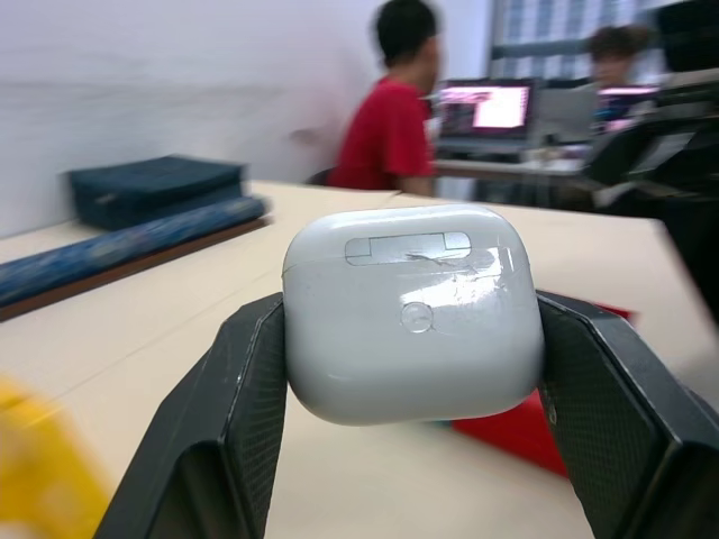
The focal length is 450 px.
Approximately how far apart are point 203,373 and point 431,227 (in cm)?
5.4

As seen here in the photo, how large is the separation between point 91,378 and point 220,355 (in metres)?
0.29

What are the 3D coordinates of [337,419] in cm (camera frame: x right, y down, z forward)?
(-0.3, 3.0, 8.9)

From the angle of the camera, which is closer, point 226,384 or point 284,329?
point 226,384

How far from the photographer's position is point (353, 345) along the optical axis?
8.7 cm

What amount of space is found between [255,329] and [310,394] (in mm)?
18

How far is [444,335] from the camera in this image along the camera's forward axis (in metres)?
0.09

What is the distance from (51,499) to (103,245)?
0.37 m

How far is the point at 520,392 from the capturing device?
8.6cm

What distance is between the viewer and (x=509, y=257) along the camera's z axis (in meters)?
0.09

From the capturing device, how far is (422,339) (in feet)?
0.28

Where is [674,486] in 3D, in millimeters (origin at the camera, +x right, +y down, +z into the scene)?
(43, 29, 58)

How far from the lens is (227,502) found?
0.06 meters

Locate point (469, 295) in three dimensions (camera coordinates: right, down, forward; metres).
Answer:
(0.023, 0.005, 0.089)

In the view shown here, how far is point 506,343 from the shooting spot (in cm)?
8.5

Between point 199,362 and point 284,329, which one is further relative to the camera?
point 284,329

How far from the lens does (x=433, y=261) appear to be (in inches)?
3.63

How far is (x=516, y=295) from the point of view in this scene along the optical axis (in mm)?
88

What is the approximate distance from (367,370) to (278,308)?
0.02 metres

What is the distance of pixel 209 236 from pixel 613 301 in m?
0.48
